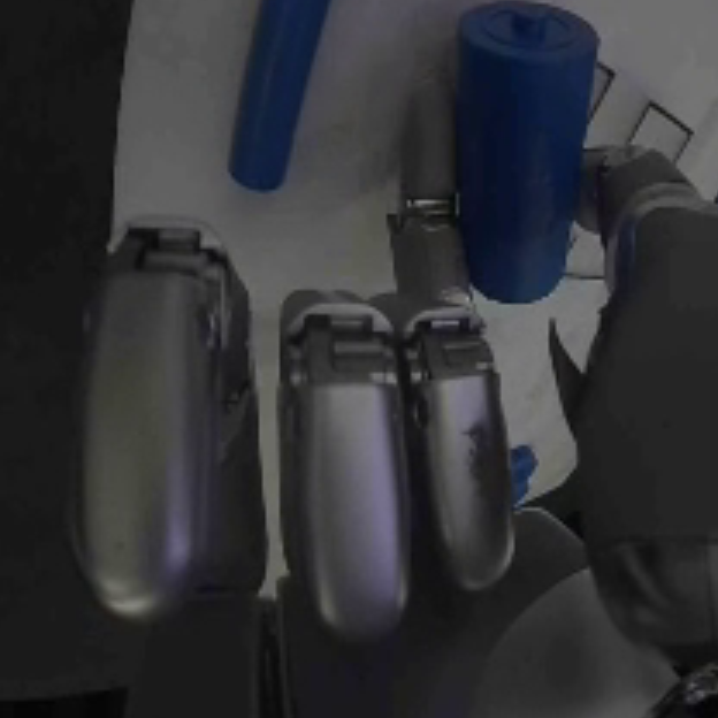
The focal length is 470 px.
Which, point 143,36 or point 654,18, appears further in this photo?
point 654,18

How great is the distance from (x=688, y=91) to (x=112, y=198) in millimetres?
219

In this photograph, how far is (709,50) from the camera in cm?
14.0

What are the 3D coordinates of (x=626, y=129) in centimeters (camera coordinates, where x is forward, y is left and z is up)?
(13.5, -9.2, 6.4)

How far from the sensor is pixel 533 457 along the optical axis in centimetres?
33.7

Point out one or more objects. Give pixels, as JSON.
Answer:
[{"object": "blue cylinder", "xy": [526, 136]}]

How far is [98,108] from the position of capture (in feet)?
0.33

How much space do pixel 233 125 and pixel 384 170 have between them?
0.05 meters

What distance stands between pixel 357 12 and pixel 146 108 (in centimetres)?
5.4

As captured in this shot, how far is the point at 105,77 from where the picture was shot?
0.315ft

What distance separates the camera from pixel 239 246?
135 millimetres

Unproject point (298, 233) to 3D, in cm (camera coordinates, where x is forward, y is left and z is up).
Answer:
(13.9, 1.9, 2.9)

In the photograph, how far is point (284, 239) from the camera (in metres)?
0.14

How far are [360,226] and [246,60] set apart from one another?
57mm

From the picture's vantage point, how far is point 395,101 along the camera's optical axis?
0.12 metres

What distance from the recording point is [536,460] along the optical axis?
36.2 cm

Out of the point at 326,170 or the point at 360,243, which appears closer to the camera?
the point at 326,170
